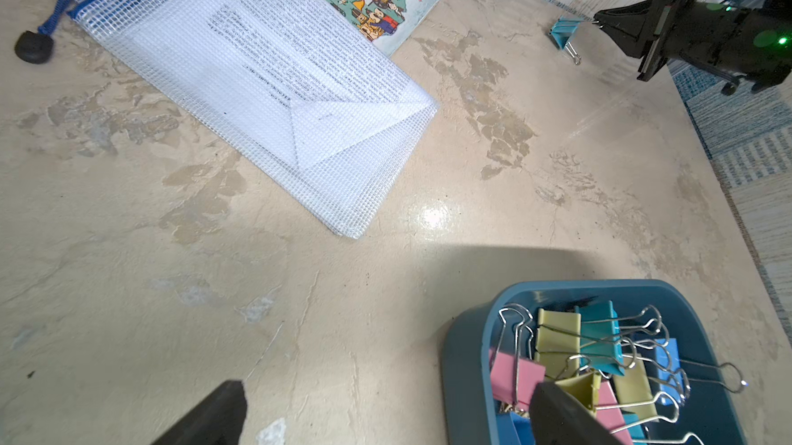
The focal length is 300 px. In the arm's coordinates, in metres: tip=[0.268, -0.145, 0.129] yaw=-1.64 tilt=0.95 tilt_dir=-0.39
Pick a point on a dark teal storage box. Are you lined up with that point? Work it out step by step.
Dark teal storage box: pixel (708, 416)
Spot straight below the gripper: (321, 381)
Gap right in the picture ≈ 0.320 m
Gap up in the picture ≈ -0.031 m
Picture right, in the arm's axes = (cos(yaw), sin(yaw)) = (cos(-1.64), sin(-1.64)) = (-0.069, -0.998)
Picture up, in the arm's axes = (-sin(yaw), cos(yaw)) = (0.998, -0.069)
Move = gap right · picture right + gap up · picture up = 0.320 · (-0.069, -0.998) + (-0.031) · (0.998, -0.069) = (-0.053, -0.317) m
Target = tip + move = (0.268, -0.145) + (-0.053, -0.317) = (0.215, -0.462) m
Distance to move = √((-0.053)² + (-0.317)²) = 0.321 m
Lined up (within 0.02 m)? 0.321 ≥ 0.02, so no
